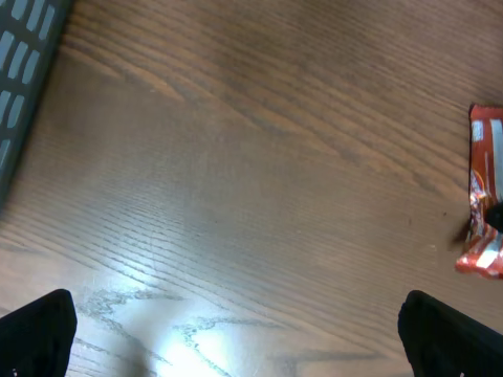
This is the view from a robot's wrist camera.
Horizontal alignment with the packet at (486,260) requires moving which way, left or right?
right

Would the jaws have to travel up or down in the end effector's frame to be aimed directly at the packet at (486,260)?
down

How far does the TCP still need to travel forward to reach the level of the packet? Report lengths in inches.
8.1 inches

